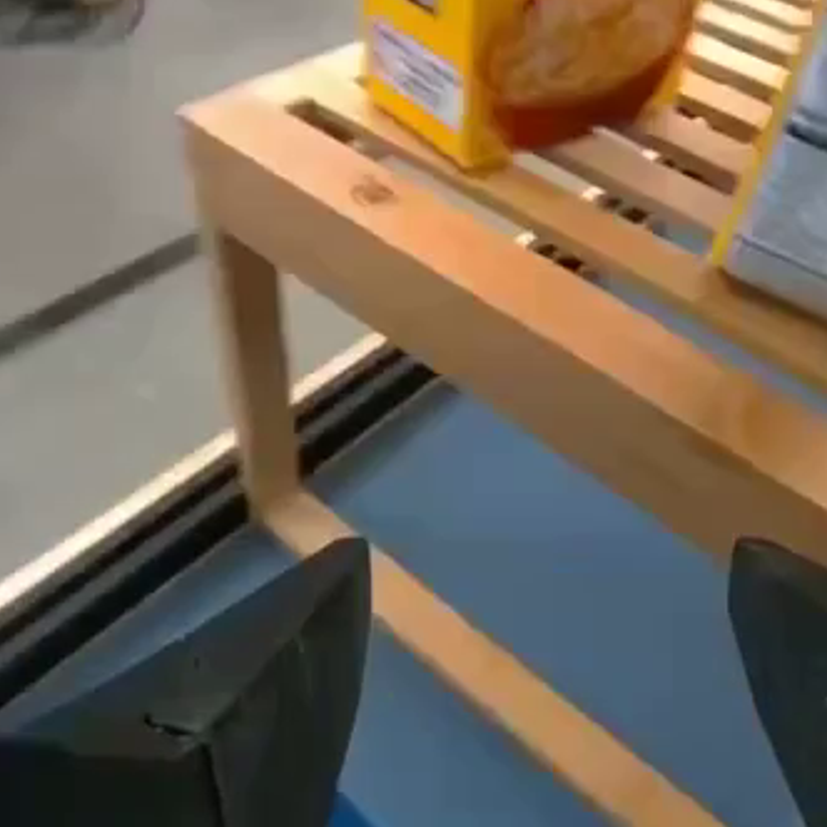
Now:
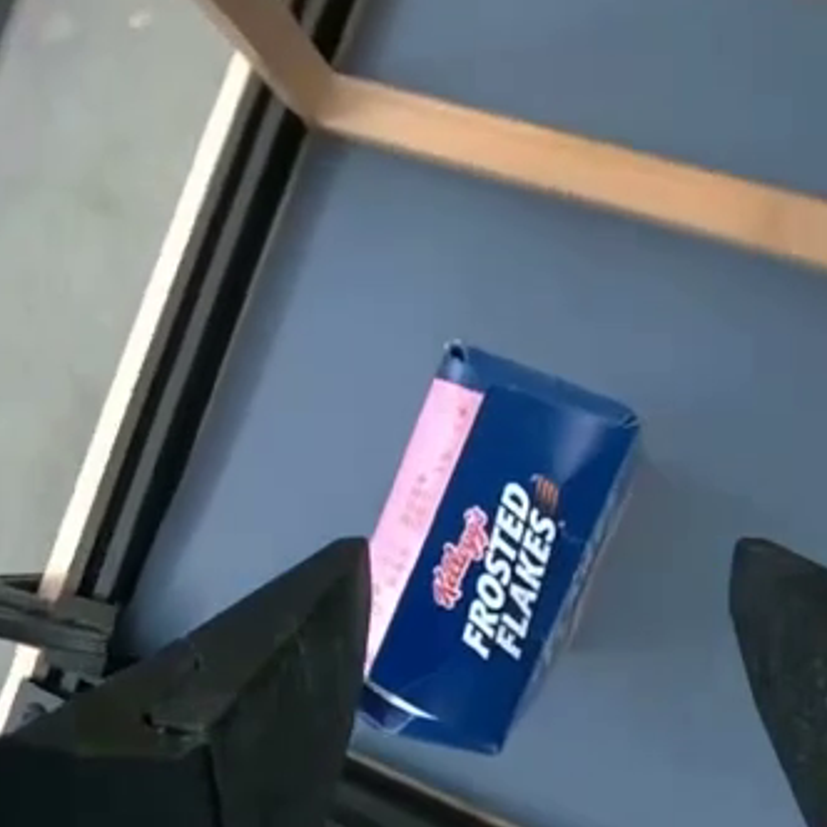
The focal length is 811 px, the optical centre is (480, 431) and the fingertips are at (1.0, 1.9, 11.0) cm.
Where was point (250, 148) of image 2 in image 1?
[189, 507]
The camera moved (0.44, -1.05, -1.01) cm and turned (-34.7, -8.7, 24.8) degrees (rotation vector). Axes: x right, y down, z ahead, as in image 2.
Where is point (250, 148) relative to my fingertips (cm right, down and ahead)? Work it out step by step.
Same point in image 1: (189, 507)
Lens distortion: too large to triangulate
Depth by eye ≈ 29.5 cm
Right of the camera = (x − centre x) × depth ÷ focal length = (250 − 480) × 29.5 ÷ 811 = -8.4 cm
Down from the camera = (y − centre y) × depth ÷ focal length = (148 − 431) × 29.5 ÷ 811 = -10.3 cm
From the fingertips = (right, down, depth) − fingertips = (-8.4, -10.3, 29.5) − (1.0, 1.9, 11.0) = (-9.4, -12.2, 18.5) cm
Between the fingers? no
